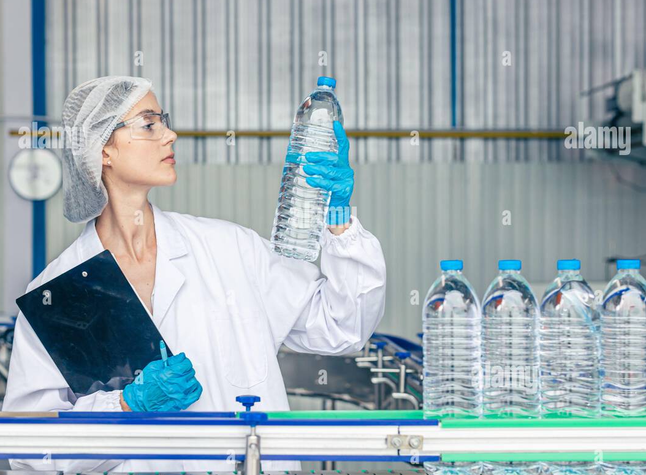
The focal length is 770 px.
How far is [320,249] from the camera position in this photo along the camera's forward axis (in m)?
1.72

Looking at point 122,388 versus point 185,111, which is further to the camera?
point 185,111

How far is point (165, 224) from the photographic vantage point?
187cm

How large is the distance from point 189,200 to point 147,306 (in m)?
4.18

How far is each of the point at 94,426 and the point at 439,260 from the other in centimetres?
499

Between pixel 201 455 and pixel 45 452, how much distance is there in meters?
0.24

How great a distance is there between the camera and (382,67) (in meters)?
6.05

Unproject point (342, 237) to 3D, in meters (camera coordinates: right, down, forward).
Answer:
(0.04, 0.00, 1.56)

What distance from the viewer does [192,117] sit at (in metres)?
5.95

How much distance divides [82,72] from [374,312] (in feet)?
15.9

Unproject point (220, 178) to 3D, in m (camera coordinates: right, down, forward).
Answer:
(-0.78, -0.45, 5.90)

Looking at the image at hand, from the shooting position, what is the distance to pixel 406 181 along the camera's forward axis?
19.7ft

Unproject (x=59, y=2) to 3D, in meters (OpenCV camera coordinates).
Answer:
(-2.01, -1.79, 5.92)

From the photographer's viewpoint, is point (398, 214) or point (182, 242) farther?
point (398, 214)

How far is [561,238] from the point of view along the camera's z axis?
6.06 meters

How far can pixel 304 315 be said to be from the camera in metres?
1.82

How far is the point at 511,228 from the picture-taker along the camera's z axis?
19.8ft

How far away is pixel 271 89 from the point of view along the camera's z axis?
19.6 feet

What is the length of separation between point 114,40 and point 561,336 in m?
5.25

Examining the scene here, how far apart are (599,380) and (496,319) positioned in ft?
0.69

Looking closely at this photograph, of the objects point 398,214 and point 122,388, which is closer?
point 122,388
